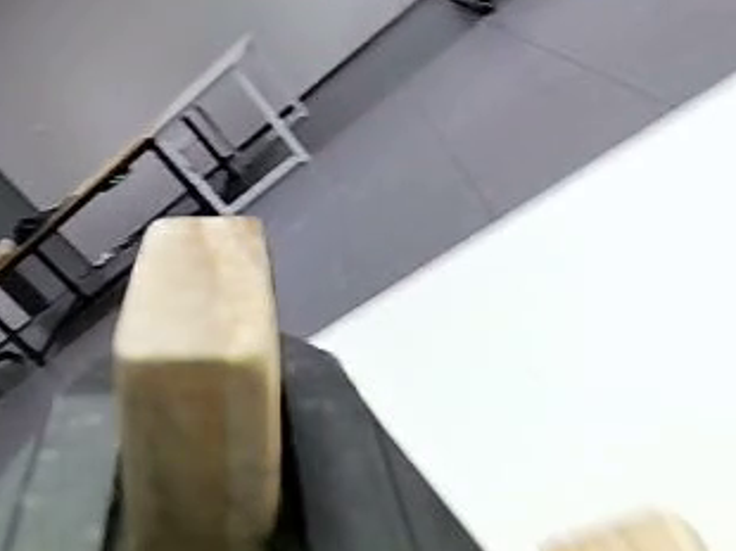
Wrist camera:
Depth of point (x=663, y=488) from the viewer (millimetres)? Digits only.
261
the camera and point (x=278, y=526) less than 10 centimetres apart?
Yes.
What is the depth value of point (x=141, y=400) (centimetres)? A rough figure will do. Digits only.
6
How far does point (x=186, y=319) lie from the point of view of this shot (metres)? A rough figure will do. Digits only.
0.06
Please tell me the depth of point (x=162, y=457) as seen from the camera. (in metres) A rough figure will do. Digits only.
0.06
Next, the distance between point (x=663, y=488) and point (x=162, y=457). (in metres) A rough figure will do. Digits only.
0.24
